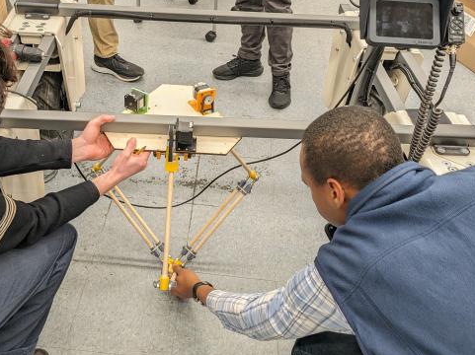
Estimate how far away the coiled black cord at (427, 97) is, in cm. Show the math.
Edge pixels: (446, 46), (415, 161)
Physical size ≈ 29.2 cm
Size in pixels = √((446 - 415)² + (161 - 46)²) = 119 px
Focal length ≈ 500 px
Distance = focal length · physical size / size in pixels = 500 · 29.2 / 119 = 122.7 cm
